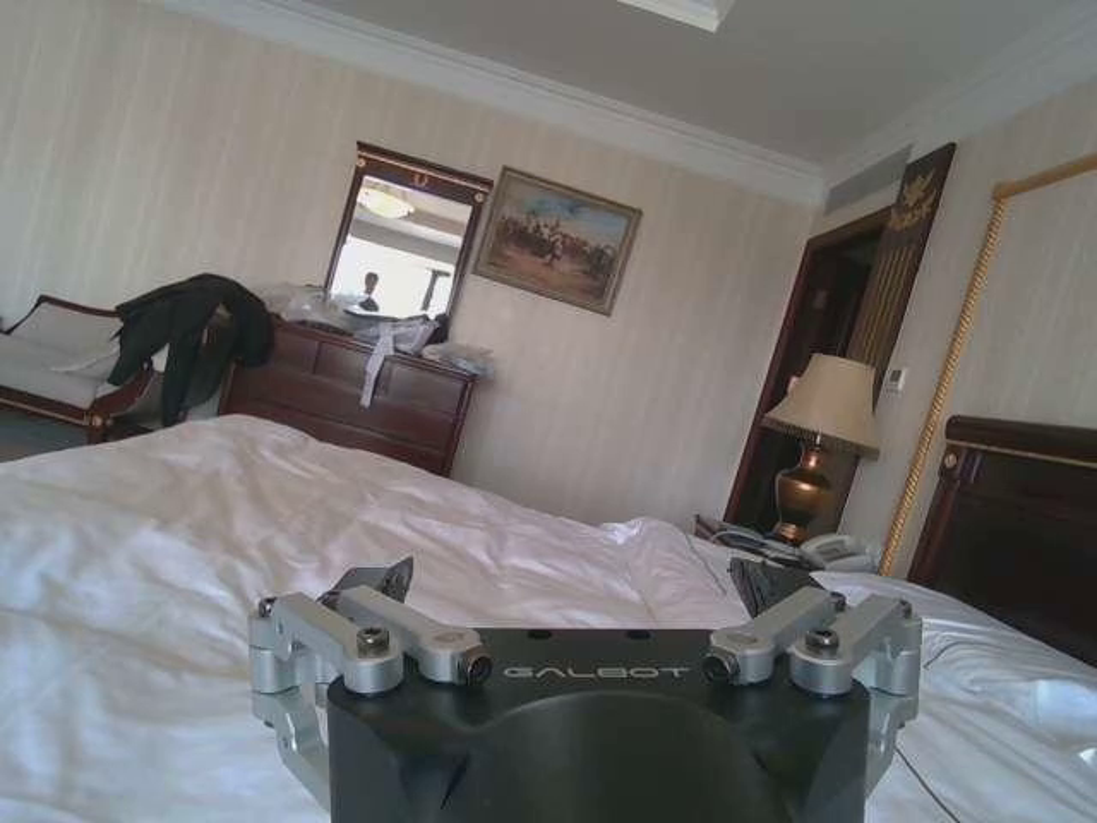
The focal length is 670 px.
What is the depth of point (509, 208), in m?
3.728
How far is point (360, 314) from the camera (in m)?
3.356
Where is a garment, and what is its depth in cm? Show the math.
Location: (168, 316)
Edge pixels: (151, 291), (216, 386)
Size in the image = √((216 − 151)² + (386 − 291)²) = 115 px
Real size ≈ 50.2 cm
Distance = focal length × real size / size in the image = 670 × 50.2 / 115 = 292.5 cm
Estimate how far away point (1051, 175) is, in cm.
205.0
